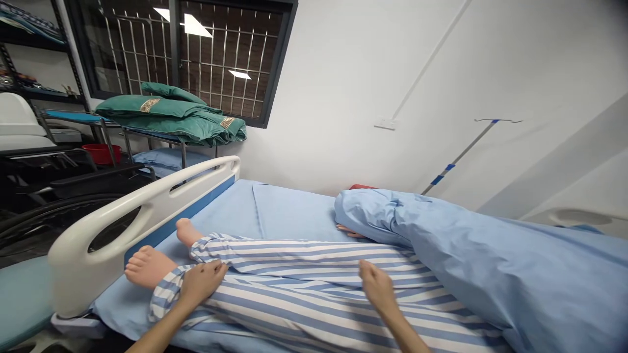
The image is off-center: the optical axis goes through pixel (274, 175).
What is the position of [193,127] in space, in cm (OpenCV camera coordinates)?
(-49.6, -39.4, 93.1)

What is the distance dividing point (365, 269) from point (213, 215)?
1.924ft

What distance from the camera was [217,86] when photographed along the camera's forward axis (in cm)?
221.3

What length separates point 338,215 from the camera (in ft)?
2.58

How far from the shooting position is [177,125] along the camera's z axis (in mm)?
971

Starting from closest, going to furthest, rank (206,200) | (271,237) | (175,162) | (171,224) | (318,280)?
(318,280)
(171,224)
(271,237)
(206,200)
(175,162)

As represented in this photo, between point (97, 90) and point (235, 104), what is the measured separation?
1.34 m

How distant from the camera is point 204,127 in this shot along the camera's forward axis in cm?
99.8

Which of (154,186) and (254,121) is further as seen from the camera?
(254,121)

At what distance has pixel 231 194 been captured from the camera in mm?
880

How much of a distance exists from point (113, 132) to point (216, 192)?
1782 mm

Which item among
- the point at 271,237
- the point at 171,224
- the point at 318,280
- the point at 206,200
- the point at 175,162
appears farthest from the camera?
the point at 175,162

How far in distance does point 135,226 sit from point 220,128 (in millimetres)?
923

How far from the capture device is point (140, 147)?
1.80 meters

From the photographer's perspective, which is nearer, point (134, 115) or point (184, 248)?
point (184, 248)

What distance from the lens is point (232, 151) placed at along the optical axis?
5.024ft

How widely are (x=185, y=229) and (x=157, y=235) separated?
5.11 inches

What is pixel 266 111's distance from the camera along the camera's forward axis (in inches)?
51.69

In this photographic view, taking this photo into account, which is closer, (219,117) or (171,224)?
(171,224)

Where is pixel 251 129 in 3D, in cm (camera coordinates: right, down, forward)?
(-23.1, -60.1, 148.9)

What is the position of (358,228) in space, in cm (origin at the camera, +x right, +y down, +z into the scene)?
(37.6, 31.2, 68.2)

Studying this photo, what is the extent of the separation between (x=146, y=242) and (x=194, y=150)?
1.21 m

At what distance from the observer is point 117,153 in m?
1.46
